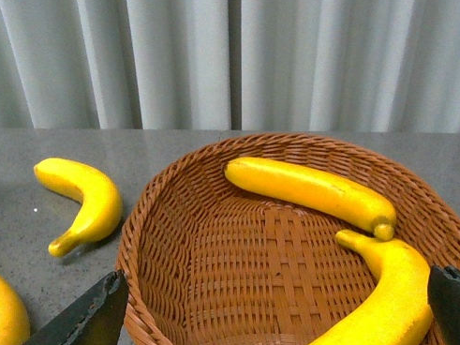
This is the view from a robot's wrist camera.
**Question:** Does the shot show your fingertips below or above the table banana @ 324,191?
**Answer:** Below

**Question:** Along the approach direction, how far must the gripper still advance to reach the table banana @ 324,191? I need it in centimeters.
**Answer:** 24.2 cm

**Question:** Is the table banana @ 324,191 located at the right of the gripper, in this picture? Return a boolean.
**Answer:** True

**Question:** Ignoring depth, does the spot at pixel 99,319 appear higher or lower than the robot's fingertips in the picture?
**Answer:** Lower

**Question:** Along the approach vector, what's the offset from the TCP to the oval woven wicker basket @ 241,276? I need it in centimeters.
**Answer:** 16.0 cm

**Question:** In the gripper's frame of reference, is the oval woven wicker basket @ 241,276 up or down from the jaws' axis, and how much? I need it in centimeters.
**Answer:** Down 14.6 cm

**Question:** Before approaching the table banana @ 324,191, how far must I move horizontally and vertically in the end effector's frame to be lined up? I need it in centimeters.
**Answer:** Right 7.7 cm, down 11.1 cm

